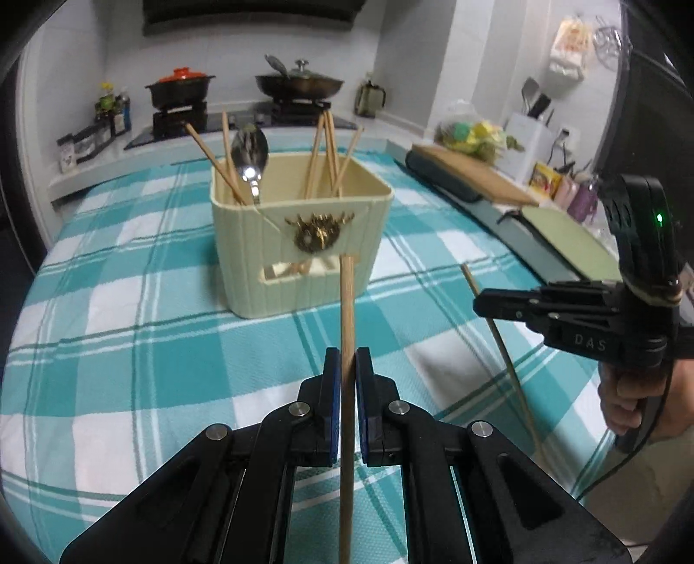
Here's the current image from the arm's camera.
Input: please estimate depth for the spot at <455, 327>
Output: 29.0 cm
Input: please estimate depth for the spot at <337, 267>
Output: 25.4 cm
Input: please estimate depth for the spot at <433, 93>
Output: 73.9 cm
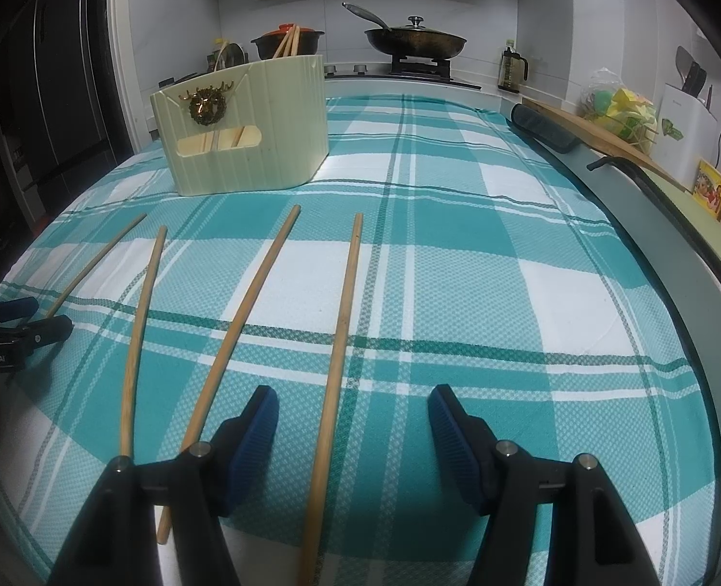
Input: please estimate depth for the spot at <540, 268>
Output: 17.6 cm
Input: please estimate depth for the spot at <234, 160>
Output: 23.2 cm
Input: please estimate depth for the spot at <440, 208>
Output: 22.5 cm
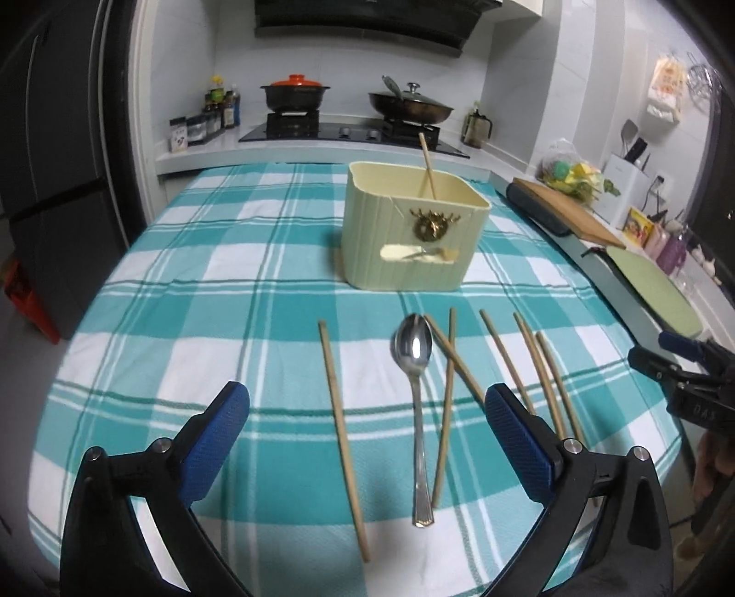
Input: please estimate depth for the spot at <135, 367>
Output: 21.2 cm
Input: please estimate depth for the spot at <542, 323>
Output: 33.7 cm
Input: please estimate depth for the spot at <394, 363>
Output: 26.8 cm
